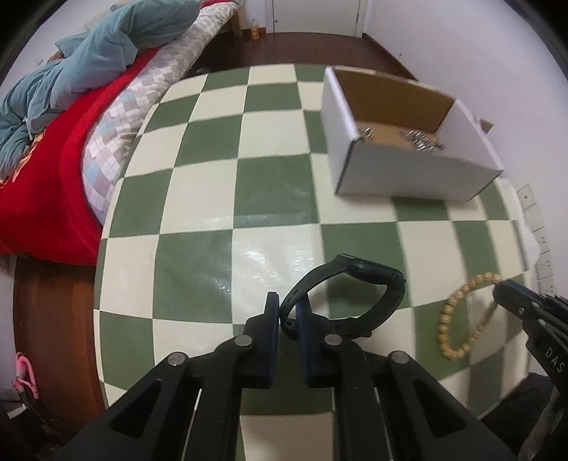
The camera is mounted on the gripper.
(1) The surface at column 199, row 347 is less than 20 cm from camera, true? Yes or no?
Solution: yes
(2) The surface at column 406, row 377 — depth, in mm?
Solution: The surface at column 406, row 377 sits about 54 mm away.
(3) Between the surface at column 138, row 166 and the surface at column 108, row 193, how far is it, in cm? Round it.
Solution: ~9 cm
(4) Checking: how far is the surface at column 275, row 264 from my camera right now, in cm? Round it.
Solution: Roughly 17 cm from the viewpoint.
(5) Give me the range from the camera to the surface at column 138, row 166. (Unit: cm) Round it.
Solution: Close to 21 cm.
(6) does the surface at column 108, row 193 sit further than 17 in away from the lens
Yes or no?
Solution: no
